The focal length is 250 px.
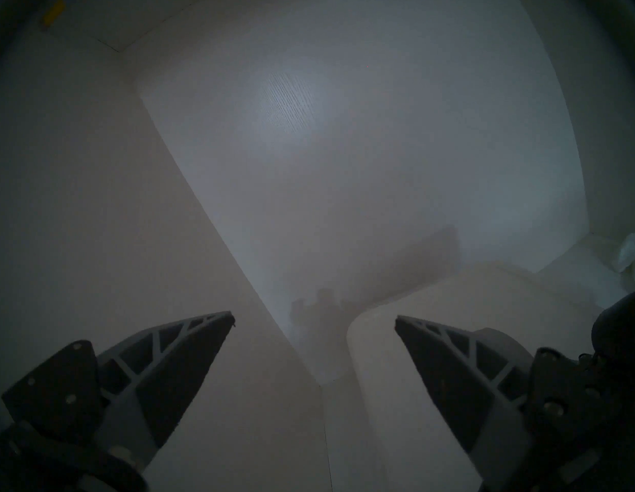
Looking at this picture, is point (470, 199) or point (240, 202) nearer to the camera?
point (240, 202)

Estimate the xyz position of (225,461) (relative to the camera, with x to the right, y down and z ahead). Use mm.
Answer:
(-102, 242, 237)

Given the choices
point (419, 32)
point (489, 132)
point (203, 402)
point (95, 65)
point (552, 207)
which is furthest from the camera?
point (552, 207)

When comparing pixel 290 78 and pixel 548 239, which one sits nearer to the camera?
pixel 290 78

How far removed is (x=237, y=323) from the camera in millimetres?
426

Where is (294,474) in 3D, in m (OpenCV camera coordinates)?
(-0.035, 0.359, 0.337)

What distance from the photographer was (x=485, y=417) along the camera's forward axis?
57 mm

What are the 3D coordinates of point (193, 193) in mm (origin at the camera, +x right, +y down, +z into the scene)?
(-253, -107, 490)

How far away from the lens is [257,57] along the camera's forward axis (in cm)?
43.7

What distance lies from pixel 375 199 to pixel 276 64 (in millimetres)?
337

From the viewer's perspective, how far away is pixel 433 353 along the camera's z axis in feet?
0.276

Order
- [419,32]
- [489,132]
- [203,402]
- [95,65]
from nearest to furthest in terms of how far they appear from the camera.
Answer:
[203,402] < [95,65] < [419,32] < [489,132]

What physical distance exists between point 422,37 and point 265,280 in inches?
24.82

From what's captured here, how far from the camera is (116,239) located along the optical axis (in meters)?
0.251

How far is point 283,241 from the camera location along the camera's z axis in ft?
1.780

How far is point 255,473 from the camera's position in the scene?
26.6 cm

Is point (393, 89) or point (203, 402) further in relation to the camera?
point (393, 89)

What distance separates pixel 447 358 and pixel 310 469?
0.475 metres

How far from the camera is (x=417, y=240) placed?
0.573 m

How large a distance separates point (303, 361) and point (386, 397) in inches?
15.04

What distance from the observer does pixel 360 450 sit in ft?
1.486

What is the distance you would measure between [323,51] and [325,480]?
0.828 m

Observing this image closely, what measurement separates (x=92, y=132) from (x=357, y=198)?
0.467m
